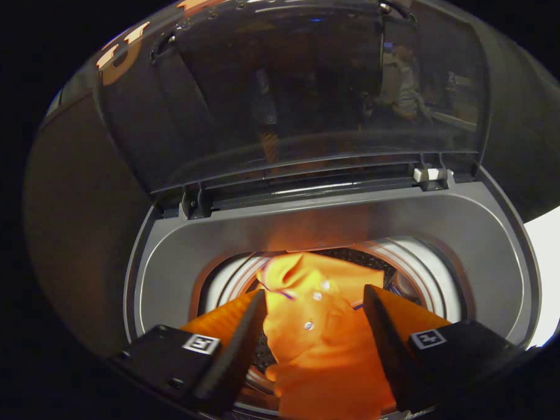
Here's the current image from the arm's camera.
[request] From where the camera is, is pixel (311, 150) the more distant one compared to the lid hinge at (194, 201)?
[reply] Nope
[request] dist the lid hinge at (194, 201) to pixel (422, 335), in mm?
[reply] 275 mm
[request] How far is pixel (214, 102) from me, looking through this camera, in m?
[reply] 0.176 m
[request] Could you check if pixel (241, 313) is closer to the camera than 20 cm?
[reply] Yep
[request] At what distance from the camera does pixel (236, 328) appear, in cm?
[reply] 9.2 cm
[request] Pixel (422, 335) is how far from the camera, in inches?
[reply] 2.1 in
